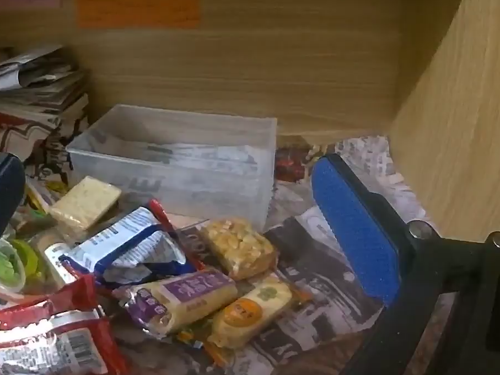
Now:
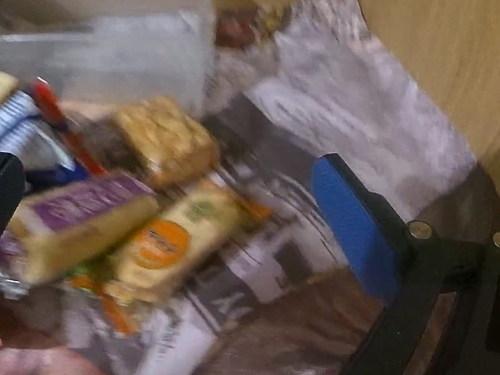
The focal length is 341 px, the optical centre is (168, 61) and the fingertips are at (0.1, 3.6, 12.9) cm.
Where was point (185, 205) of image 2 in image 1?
[257, 290]
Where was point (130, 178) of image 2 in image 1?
[218, 272]
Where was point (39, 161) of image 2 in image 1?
[162, 258]
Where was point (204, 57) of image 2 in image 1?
[265, 186]
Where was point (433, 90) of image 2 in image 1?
[434, 215]
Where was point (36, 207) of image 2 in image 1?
[167, 286]
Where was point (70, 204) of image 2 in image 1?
[186, 286]
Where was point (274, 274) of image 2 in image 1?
[311, 334]
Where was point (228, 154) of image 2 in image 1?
[282, 260]
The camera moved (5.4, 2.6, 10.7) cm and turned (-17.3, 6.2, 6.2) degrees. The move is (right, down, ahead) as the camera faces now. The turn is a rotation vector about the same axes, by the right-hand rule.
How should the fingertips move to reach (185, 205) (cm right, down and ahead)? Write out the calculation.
In image 1: (257, 290)
Lens distortion: too large to triangulate
Estimated depth ≈ 17.8 cm
Right of the camera ≈ 0.9 cm
Down from the camera ≈ 8.0 cm
Offset = (right, down, depth) − fingertips = (0.9, 8.0, 17.8) − (0.1, 3.6, 12.9) = (0.8, 4.4, 4.9) cm
Would closing now pinch that exact spot? no
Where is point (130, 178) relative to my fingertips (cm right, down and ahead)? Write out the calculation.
In image 1: (218, 272)
Lens distortion: too large to triangulate
Estimated depth ≈ 20.2 cm
Right of the camera ≈ -2.4 cm
Down from the camera ≈ 7.3 cm
Offset = (right, down, depth) − fingertips = (-2.4, 7.3, 20.2) − (0.1, 3.6, 12.9) = (-2.5, 3.7, 7.3) cm
Would closing now pinch that exact spot? no
